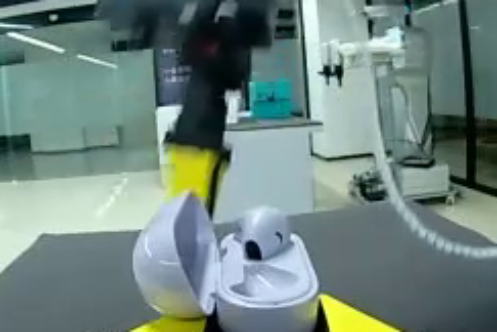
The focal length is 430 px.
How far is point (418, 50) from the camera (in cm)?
309.3
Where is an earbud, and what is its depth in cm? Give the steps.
Location: (262, 228)
Edges: (263, 208), (263, 259)
Apparent size = 259 - 208 = 51 px
True size: about 1.6 cm
Depth = focal length * true size / apparent size = 430 * 1.6 / 51 = 13.5 cm
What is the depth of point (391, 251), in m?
0.536
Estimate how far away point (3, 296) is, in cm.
43.3
